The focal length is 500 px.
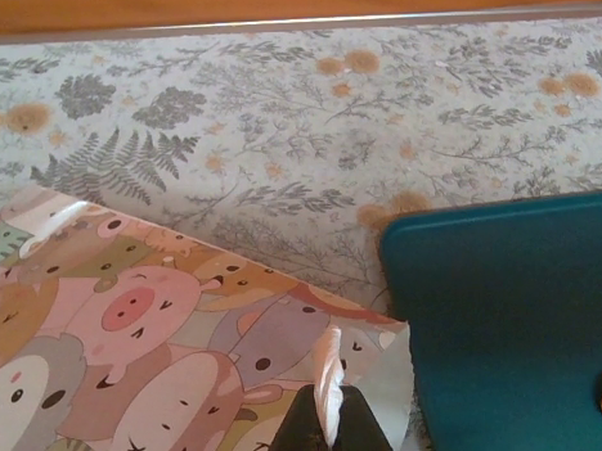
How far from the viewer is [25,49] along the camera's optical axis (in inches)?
21.81

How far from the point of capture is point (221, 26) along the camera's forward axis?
0.596m

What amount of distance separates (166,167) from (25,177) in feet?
0.414

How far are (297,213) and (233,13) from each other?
11.74 inches

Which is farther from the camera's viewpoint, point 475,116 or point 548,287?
point 475,116

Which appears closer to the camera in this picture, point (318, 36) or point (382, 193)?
point (382, 193)

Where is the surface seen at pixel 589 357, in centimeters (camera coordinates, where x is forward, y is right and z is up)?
(39.6, 23.5, -10.8)

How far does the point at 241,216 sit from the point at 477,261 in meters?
0.215

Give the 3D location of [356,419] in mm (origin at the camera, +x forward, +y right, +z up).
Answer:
(75, 8, -29)

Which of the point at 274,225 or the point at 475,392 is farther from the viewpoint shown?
the point at 274,225

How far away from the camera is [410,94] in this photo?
55.2cm

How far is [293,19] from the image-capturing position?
623 mm

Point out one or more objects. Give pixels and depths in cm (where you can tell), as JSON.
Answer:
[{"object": "teal tray", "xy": [511, 341], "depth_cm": 40.1}, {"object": "paper bag", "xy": [99, 366]}]

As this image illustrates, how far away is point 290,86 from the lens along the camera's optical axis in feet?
1.796

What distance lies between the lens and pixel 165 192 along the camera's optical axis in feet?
1.529

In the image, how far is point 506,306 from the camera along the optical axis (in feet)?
1.368

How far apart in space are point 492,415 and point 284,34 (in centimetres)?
46.1

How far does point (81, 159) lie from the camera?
480 mm
